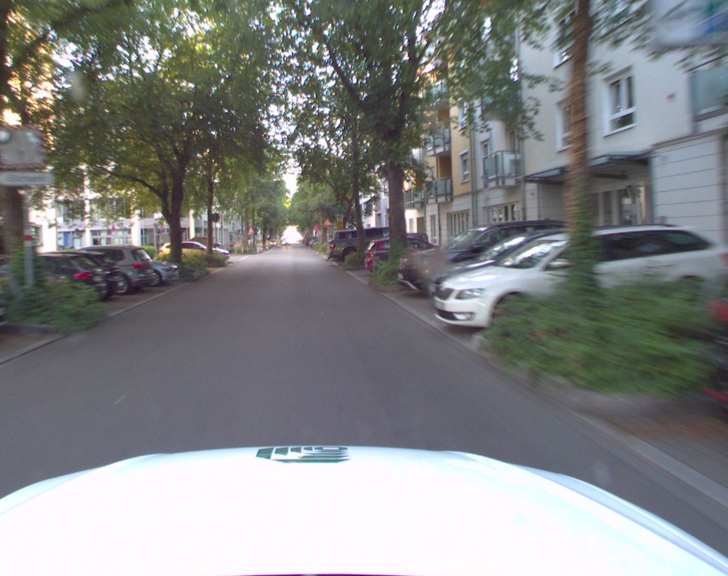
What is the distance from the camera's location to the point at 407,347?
8.07 meters

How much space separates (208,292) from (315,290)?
343cm

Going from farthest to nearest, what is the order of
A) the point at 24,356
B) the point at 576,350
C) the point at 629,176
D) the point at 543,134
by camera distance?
1. the point at 543,134
2. the point at 629,176
3. the point at 24,356
4. the point at 576,350

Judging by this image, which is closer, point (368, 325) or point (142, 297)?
point (368, 325)

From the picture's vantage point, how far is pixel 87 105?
12126 millimetres

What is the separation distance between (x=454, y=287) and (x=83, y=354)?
566cm

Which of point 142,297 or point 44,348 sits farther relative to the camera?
point 142,297

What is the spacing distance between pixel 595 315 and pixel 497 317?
1.74m

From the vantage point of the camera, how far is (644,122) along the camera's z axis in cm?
1505

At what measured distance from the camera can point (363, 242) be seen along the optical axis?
2757 cm

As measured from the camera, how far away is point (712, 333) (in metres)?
4.19

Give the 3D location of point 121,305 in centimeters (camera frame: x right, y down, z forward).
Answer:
(-639, 46, 1405)

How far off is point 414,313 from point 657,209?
24.2 ft

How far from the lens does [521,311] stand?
719cm

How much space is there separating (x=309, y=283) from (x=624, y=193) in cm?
1207

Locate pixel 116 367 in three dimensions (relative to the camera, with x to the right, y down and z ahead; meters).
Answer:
(-3.18, 1.00, 6.91)

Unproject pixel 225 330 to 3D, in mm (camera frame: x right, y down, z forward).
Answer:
(-2412, 712, 9398)

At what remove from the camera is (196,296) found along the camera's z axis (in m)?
15.9

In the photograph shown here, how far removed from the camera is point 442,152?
108 ft

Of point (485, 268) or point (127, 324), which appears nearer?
point (485, 268)

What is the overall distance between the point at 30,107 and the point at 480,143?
20.5 metres

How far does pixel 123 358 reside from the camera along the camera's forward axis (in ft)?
24.0

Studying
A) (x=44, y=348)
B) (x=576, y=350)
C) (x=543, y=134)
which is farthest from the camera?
(x=543, y=134)
